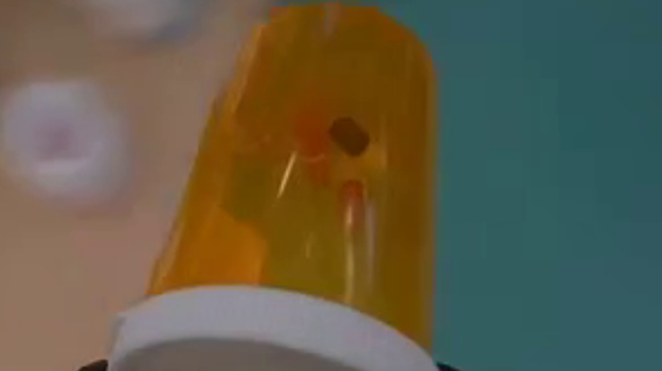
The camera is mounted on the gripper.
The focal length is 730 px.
distance from camera to the surface at (399, 329)? (in cm)
About 8.8 cm
If I'm looking through this camera, how far away is the surface at (156, 142)? (in cm)
About 25.9 cm
What's the length of the vector from the surface at (145, 133) to the surface at (399, 329)? (in cm)
About 19.0 cm
Let me know whether the surface at (66, 113) is farther from the camera than 50 cm.
Nope
Depth to the surface at (516, 34), please. (in cm)
About 43.6 cm
